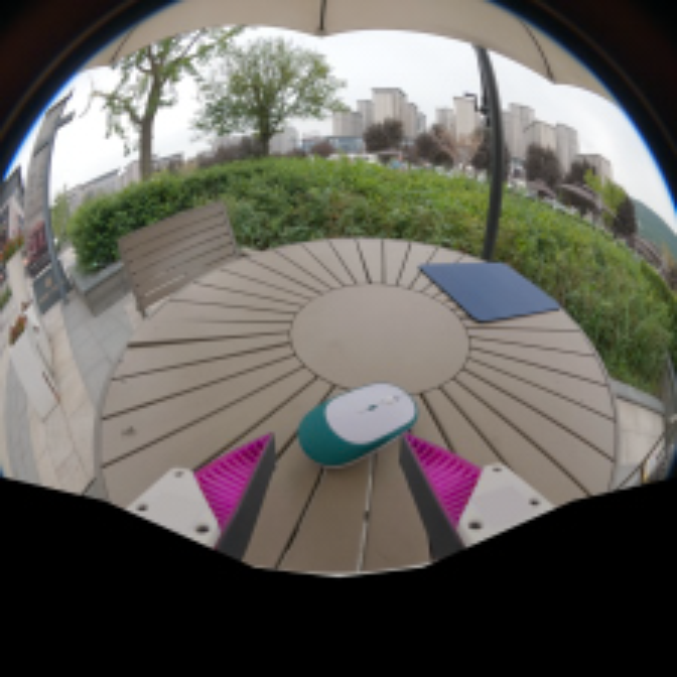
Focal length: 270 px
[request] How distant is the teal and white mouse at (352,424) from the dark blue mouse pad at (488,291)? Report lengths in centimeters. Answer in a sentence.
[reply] My estimate is 37.1cm.
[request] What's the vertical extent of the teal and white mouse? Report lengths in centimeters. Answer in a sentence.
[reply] Its top is 3.2cm up.
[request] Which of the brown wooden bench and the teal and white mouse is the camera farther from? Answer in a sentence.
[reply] The brown wooden bench is deeper.
